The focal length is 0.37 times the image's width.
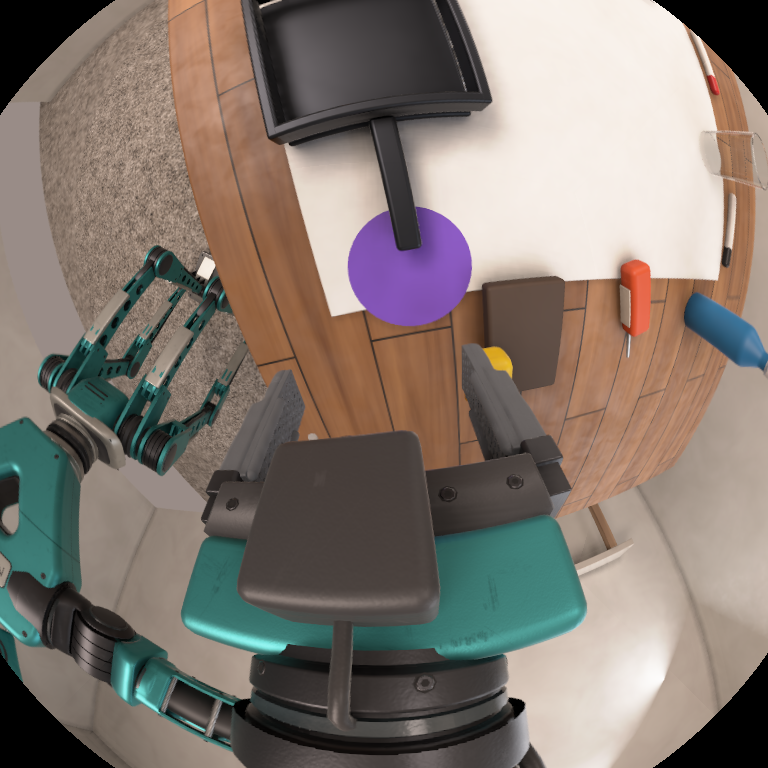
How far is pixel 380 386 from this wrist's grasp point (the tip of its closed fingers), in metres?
0.14

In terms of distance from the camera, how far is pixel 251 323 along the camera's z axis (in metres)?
0.26

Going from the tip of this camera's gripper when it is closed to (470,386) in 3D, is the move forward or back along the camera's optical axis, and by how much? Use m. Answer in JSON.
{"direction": "back", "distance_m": 0.022}

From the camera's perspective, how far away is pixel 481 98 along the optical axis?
4.48 inches

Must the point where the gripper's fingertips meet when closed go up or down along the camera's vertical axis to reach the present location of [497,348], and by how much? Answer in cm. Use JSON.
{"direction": "up", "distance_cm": 2.5}

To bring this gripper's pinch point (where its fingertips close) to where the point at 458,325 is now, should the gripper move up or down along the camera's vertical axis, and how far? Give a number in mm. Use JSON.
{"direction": "up", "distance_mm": 53}

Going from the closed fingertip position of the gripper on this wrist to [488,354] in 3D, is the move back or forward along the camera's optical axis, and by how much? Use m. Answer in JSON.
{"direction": "forward", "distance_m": 0.053}

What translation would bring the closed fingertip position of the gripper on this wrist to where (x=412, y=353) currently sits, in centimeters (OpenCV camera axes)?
(3.2, -2.7, 12.3)

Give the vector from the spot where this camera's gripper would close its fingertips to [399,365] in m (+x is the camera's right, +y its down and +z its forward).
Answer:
(0.019, -0.015, 0.131)

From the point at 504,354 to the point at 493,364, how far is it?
16 millimetres

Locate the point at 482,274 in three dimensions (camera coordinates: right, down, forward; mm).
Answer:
(89, -99, 232)

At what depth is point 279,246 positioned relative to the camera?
0.22 m

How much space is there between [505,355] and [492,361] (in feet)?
0.05

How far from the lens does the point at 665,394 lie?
325mm

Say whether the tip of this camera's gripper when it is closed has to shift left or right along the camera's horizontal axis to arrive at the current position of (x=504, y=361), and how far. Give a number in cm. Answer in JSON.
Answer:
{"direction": "right", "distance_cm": 9.5}

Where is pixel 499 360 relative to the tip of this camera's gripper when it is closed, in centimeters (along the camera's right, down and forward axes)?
(9.1, -1.4, 4.5)

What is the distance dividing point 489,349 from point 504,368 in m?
0.02

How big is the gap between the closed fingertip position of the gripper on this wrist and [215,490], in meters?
0.10

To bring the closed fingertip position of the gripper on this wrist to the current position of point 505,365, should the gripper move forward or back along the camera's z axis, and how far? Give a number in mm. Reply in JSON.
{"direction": "forward", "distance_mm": 43}

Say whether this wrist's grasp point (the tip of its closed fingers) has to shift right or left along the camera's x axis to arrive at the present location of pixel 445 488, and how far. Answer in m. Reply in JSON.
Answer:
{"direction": "right", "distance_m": 0.019}
